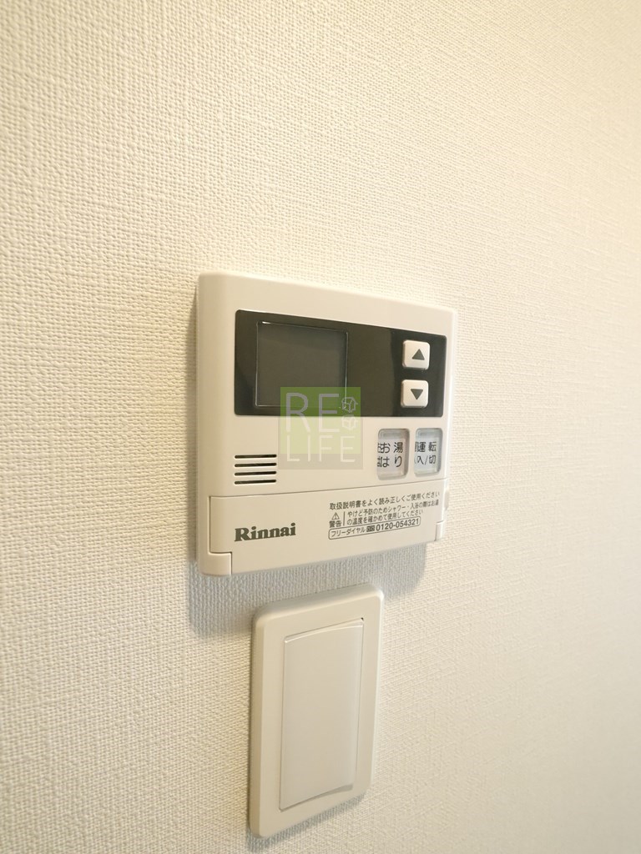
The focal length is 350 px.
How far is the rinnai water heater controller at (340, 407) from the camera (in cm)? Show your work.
Opposite edges: (267, 278), (267, 570)
Real size ≈ 13.7 cm
Size in pixels = 570 − 278 = 292 px
Distance = focal length × real size ÷ size in pixels = 350 × 13.7 ÷ 292 = 16.4 cm
